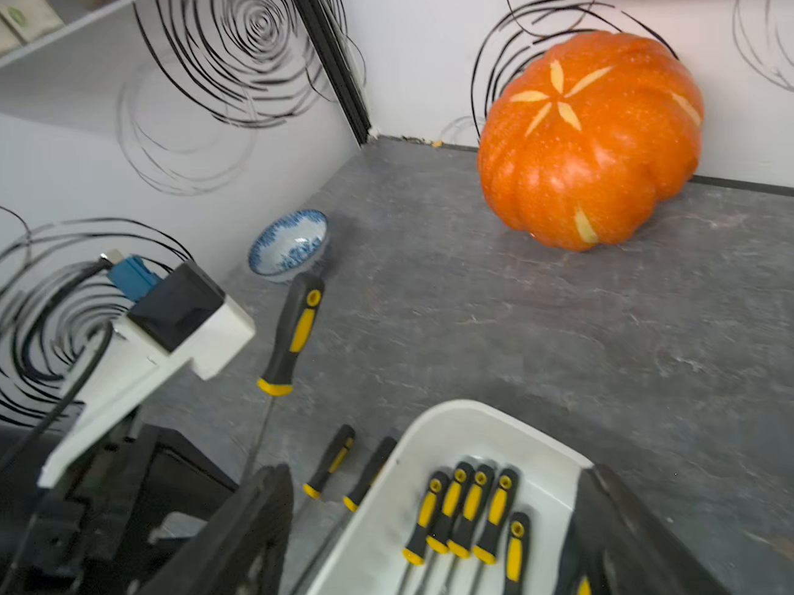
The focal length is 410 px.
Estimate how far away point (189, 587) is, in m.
0.060
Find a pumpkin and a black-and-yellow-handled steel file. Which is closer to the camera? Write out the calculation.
Pumpkin: pixel (589, 150), depth ≈ 37.4 cm
Black-and-yellow-handled steel file: pixel (520, 521), depth ≈ 29.5 cm
Compare the depths: 29.5 < 37.4
Closer: black-and-yellow-handled steel file
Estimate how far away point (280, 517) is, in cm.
8.9
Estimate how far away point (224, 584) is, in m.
0.068
